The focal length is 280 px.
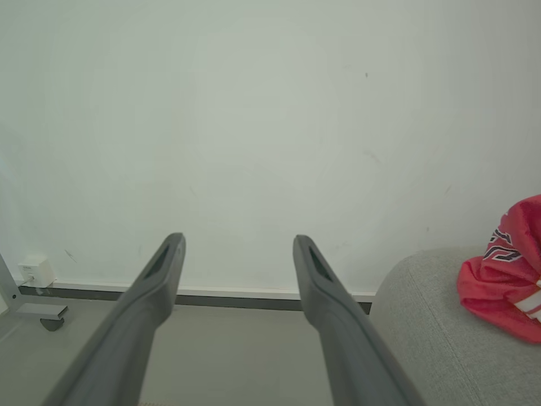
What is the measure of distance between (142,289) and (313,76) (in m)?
0.590

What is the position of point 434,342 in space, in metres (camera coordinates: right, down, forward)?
(0.182, 0.155, 0.306)

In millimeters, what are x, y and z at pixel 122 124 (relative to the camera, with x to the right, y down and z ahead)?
(-365, -194, 655)

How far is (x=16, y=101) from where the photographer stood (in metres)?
0.660

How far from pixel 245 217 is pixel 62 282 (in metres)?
0.720

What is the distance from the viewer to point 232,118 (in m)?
0.625

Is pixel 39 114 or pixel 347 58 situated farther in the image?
pixel 39 114

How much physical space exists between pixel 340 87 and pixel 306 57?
8.8 centimetres

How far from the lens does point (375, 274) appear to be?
726mm

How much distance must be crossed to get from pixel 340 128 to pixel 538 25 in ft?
1.207

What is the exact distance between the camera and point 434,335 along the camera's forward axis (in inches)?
12.30

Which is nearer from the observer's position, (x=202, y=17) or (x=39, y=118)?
(x=202, y=17)

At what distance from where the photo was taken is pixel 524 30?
0.516 meters

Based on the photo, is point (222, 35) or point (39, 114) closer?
point (222, 35)

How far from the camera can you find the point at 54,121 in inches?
26.38

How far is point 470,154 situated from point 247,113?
471 millimetres

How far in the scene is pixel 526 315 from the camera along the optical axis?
266 millimetres

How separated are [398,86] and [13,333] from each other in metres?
1.236

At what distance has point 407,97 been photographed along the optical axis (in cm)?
57.7

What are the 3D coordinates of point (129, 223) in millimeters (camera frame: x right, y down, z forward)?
(-406, 58, 755)

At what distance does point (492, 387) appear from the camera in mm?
238
